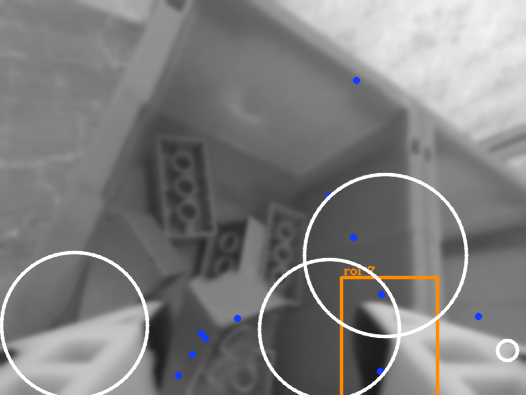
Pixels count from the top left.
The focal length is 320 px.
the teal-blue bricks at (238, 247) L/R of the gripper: left
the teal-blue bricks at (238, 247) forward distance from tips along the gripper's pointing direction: 10.2 centimetres
